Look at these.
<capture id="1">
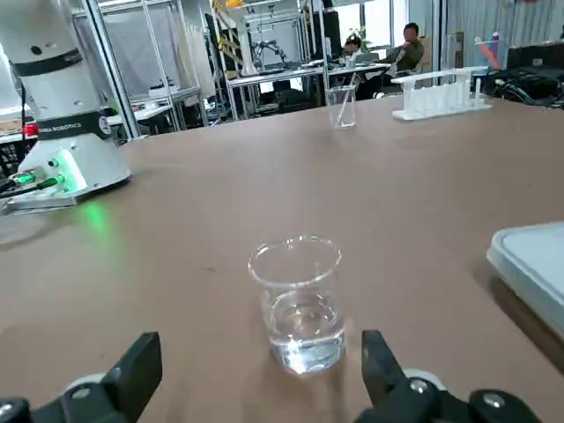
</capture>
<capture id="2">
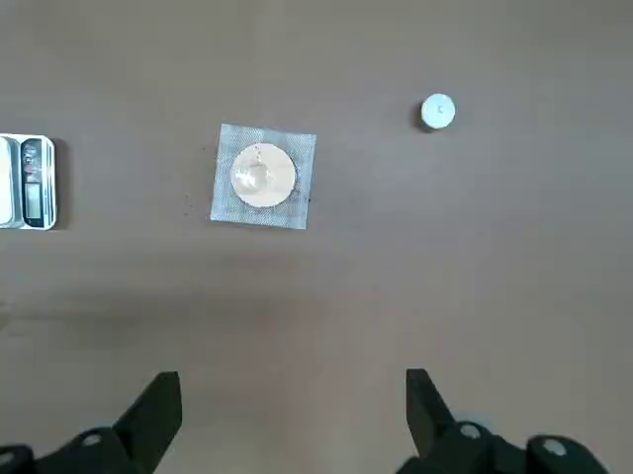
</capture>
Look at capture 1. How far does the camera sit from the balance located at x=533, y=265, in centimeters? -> Approximately 22.5 cm.
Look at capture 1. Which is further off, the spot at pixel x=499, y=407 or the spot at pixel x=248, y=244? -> The spot at pixel x=248, y=244, I'd say.
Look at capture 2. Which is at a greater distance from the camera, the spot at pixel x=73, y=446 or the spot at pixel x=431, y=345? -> Farther: the spot at pixel x=431, y=345
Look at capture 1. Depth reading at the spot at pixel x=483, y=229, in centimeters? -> It's 34.3 cm away.
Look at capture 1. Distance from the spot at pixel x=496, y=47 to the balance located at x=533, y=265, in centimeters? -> Close to 115.6 cm.
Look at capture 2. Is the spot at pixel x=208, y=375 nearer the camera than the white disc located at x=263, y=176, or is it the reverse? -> It looks like the white disc located at x=263, y=176 is nearer.
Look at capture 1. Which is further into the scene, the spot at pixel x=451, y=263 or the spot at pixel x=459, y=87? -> The spot at pixel x=459, y=87 is the more distant one.
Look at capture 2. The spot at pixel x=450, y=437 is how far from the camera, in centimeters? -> Approximately 10.1 cm.
